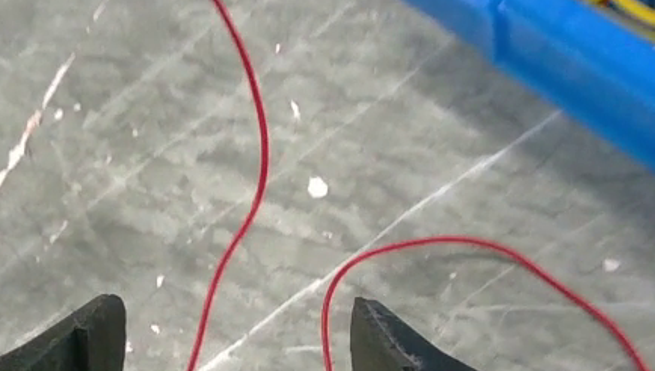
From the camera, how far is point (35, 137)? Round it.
26 cm
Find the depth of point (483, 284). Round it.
22 cm
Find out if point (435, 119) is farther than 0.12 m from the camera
yes
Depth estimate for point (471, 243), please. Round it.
22 cm
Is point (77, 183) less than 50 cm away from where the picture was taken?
yes
